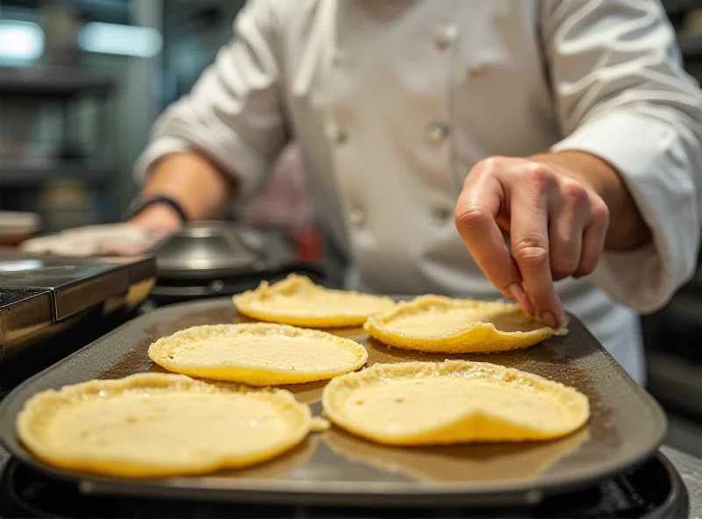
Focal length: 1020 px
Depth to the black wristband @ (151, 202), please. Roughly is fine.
The camera is 120 centimeters from the black wristband @ (151, 202).
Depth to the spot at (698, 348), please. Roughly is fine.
The camera is 165 centimeters from the spot at (698, 348).
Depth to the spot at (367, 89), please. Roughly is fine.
The camera is 107 centimeters from the spot at (367, 89).
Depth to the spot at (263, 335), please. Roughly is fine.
The camera is 82 centimeters from the spot at (263, 335).
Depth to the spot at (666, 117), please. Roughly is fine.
The camera is 93 centimeters from the spot at (666, 117).
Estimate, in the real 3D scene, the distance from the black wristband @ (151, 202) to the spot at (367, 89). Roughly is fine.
The distance is about 30 centimeters.
